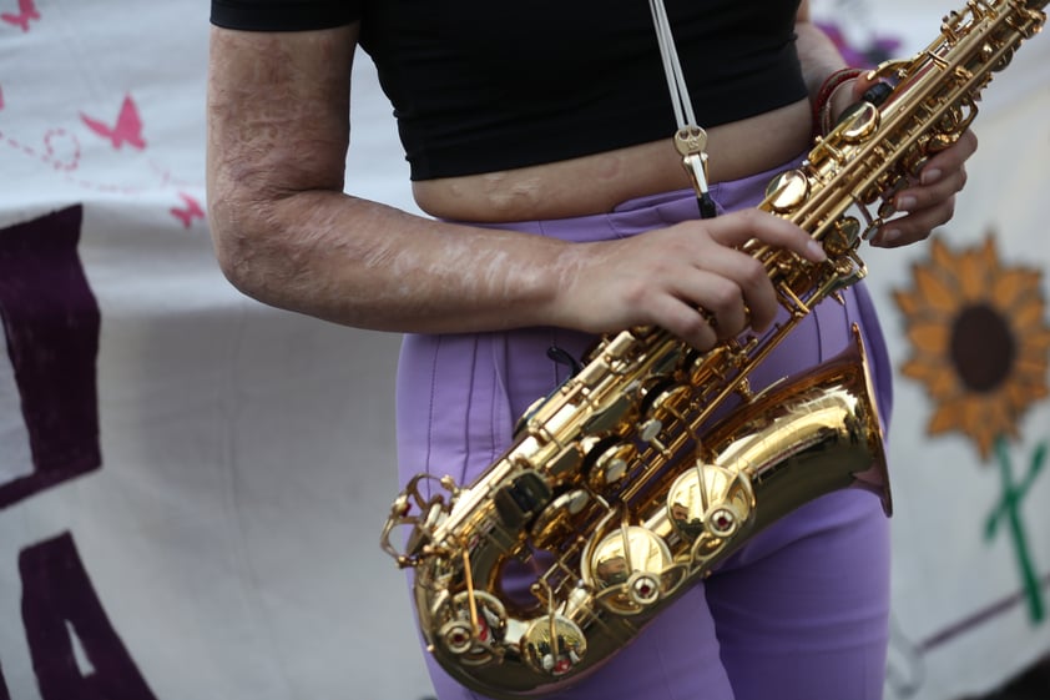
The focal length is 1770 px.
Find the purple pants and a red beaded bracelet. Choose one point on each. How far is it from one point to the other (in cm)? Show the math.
Purple pants: pixel (765, 585), depth ~ 118.8 cm
Red beaded bracelet: pixel (827, 97), depth ~ 127.8 cm
Difference across the image ~ 34.5 cm
Depth difference = 127.8 - 118.8 = 9.0 cm
Distance = sqrt(difference across the image**2 + depth difference**2) = sqrt(34.5**2 + 9.0**2) = 35.7 cm
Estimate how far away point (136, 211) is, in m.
1.588
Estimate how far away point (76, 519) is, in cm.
156.4
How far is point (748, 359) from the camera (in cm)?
116.6
